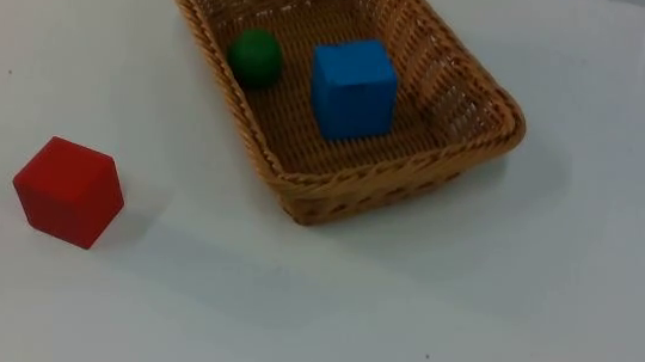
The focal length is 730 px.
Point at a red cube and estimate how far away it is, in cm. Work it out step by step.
Location: (67, 189)
Opposite edges: (20, 171), (120, 212)
Span in pixels = sqrt((120 - 20)**2 + (212 - 171)**2) = 108 px
Real span ~ 7.3 cm
Distance = focal length * real span / span in pixels = 730 * 7.3 / 108 = 49.3 cm
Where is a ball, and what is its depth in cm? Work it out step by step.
Location: (256, 56)
Opposite edges: (243, 32), (270, 86)
Span in pixels = sqrt((270 - 243)**2 + (86 - 32)**2) = 60 px
Real span ~ 4.6 cm
Distance = focal length * real span / span in pixels = 730 * 4.6 / 60 = 56.0 cm
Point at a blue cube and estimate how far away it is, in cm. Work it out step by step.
Location: (352, 87)
Opposite edges: (349, 42), (360, 137)
Span in pixels = sqrt((360 - 349)**2 + (137 - 42)**2) = 96 px
Real span ~ 6.9 cm
Distance = focal length * real span / span in pixels = 730 * 6.9 / 96 = 52.5 cm
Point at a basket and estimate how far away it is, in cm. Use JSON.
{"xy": [358, 189], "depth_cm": 45.6}
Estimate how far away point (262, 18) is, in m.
0.65
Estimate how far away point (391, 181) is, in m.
0.46
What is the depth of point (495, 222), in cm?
51.6
